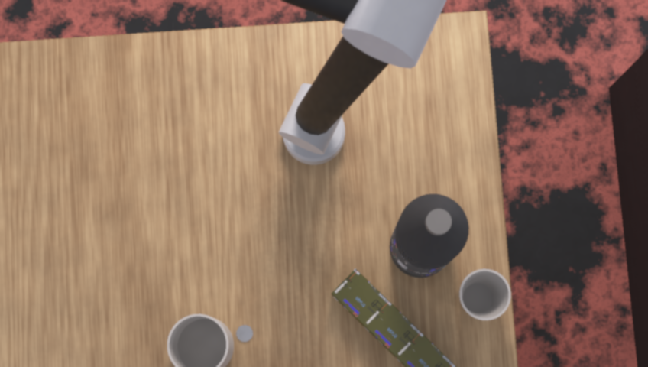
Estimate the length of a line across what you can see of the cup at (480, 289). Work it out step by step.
Real size ≈ 7.0 cm
Opposite edges: (467, 276), (503, 312)
Apparent size = √((503 - 467)² + (312 - 276)²) = 51 px
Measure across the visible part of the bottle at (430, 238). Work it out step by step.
Real size ≈ 8.5 cm
Opposite edges: (403, 210), (452, 260)
Apparent size = √((452 - 403)² + (260 - 210)²) = 70 px
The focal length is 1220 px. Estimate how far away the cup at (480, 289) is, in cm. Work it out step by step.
Depth = focal length × real size / apparent size = 1220 × 7.0 / 51 = 167.5 cm
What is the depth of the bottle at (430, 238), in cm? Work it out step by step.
Depth = focal length × real size / apparent size = 1220 × 8.5 / 70 = 148.1 cm
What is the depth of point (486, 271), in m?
1.66
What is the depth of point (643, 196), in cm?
223.2
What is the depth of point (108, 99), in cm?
178.1
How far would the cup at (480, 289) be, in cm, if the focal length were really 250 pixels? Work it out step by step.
Depth = focal length × real size / apparent size = 250 × 7.0 / 51 = 34.3 cm
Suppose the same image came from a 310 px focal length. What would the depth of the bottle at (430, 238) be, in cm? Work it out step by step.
Depth = focal length × real size / apparent size = 310 × 8.5 / 70 = 37.6 cm
